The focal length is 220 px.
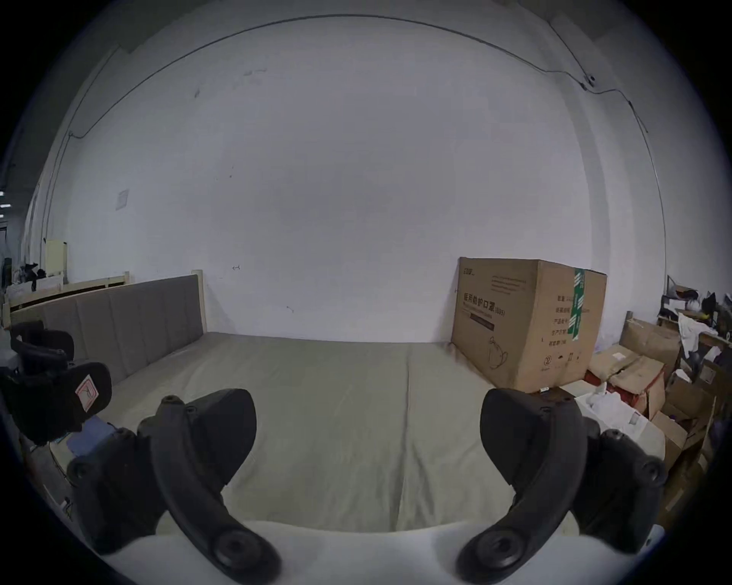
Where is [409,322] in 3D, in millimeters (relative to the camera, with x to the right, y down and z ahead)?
(238, 159, 1169)

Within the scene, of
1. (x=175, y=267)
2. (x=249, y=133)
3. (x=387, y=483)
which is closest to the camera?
(x=387, y=483)

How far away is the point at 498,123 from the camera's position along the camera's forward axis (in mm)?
956

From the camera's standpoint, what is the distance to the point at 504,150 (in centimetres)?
99.2

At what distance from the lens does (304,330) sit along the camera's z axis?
1.153 m

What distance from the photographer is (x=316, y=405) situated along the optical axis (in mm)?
596

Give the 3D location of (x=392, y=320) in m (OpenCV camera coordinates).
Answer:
(0.142, 0.151, 1.164)

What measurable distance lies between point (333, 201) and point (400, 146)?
0.487 meters

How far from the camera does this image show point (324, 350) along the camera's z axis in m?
1.018

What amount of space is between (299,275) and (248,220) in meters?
0.440

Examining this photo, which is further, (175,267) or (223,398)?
(175,267)

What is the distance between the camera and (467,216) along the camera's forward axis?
42.35 inches

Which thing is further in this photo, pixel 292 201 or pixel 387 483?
pixel 292 201

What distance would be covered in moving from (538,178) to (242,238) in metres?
1.907

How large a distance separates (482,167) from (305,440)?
1.506 meters

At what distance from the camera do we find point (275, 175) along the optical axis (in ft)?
3.316

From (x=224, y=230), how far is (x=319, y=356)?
0.893 meters

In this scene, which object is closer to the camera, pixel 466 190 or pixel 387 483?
pixel 387 483

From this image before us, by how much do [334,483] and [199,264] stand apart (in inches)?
52.45

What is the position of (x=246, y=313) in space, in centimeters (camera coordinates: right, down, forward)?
(-68.8, 11.6, 112.6)

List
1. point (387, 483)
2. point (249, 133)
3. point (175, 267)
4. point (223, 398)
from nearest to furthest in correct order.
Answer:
point (223, 398) → point (387, 483) → point (249, 133) → point (175, 267)

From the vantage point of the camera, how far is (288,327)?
3.765ft

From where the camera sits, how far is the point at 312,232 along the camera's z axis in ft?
3.525
